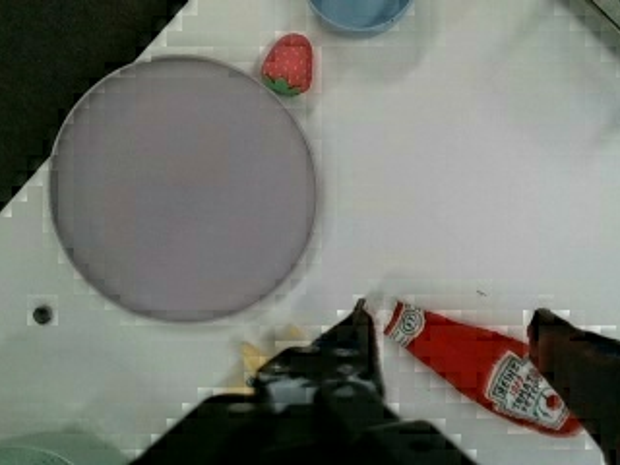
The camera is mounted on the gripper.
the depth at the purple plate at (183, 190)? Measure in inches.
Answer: Close to 23.3 in.
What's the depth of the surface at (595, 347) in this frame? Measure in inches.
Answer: Around 5.7 in.
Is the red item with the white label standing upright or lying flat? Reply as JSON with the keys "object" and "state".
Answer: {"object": "red item with white label", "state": "lying flat"}
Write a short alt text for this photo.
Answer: A robot gripper hovers over a pale surface holding a round plate, a toy strawberry and a red packet with a white label.
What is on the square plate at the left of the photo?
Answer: The plate on the left is round, not square, and nothing is on it.
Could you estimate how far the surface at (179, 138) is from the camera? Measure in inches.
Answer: Roughly 23.2 in from the viewpoint.
